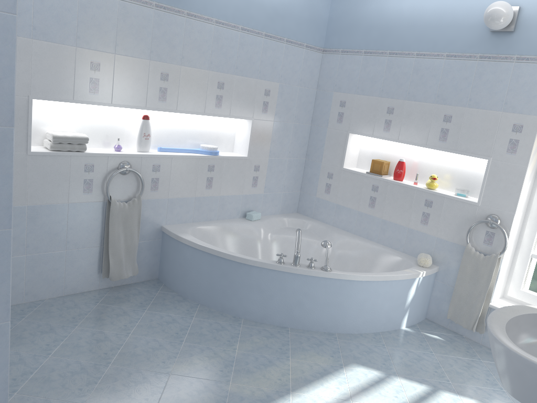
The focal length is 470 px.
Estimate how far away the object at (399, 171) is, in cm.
391.8
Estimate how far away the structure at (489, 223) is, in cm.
332.3
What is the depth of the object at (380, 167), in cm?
408.2
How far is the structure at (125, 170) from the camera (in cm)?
330.5
